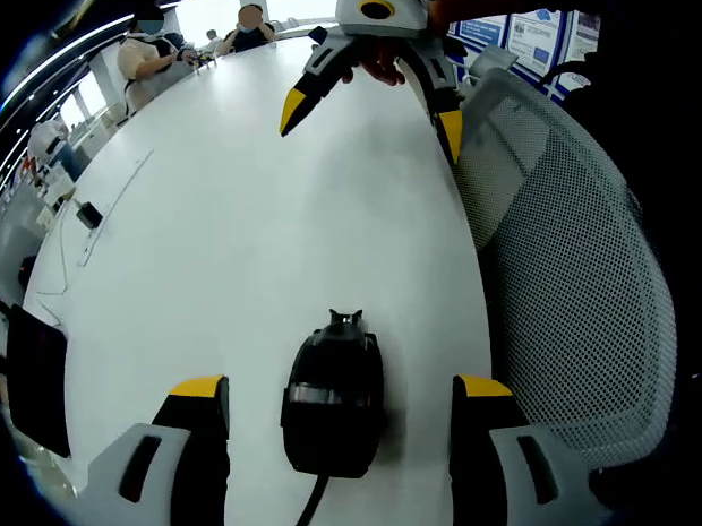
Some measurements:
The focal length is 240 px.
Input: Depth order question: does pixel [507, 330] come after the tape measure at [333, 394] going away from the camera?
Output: yes
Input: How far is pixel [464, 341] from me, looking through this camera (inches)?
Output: 7.2 inches or so.
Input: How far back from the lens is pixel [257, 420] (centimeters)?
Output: I'd estimate 15.3 centimeters.
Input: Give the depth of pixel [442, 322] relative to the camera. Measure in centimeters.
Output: I'd say 19.2 centimeters.
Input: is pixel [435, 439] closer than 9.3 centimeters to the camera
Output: no
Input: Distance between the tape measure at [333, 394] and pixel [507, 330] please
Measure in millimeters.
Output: Just about 209 millimeters.
